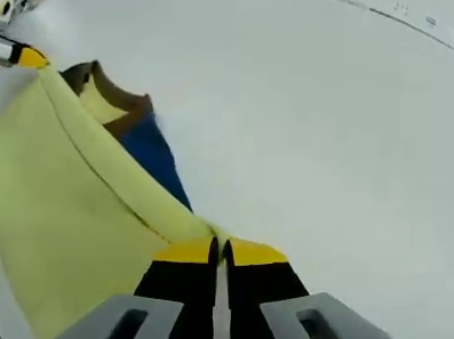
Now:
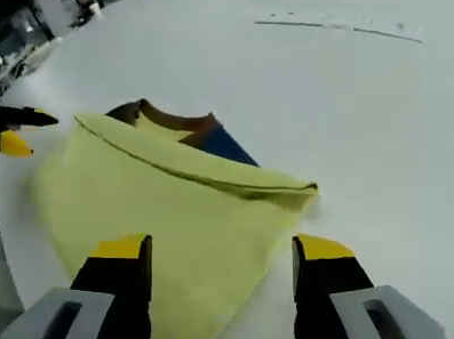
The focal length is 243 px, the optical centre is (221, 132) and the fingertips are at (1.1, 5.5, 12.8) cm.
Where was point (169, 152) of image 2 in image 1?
[93, 137]
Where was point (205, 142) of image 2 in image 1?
[131, 130]
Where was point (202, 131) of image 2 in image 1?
[135, 115]
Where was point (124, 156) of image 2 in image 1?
[60, 130]
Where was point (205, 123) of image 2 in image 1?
[139, 106]
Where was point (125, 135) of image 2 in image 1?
[65, 104]
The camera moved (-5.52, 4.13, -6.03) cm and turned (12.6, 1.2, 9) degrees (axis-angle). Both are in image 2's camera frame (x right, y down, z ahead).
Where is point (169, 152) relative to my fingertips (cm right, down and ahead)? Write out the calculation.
Same point in image 1: (93, 137)
Lens distortion: too large to triangulate
Depth ≈ 23.5 cm
Right of the camera = (x − centre x) × depth / focal length = (169 − 221) × 23.5 / 243 = -5.0 cm
Down from the camera = (y − centre y) × depth / focal length = (152 − 132) × 23.5 / 243 = 1.9 cm
Offset = (right, down, depth) − fingertips = (-5.0, 1.9, 23.5) − (1.1, 5.5, 12.8) = (-6.1, -3.6, 10.7) cm
Between the fingers? no
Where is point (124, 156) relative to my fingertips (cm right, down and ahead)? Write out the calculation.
Same point in image 1: (60, 130)
Lens distortion: too large to triangulate
Depth ≈ 26.5 cm
Right of the camera ≈ -11.3 cm
Down from the camera ≈ 2.8 cm
Offset = (right, down, depth) − fingertips = (-11.3, 2.8, 26.5) − (1.1, 5.5, 12.8) = (-12.4, -2.7, 13.7) cm
Between the fingers? no
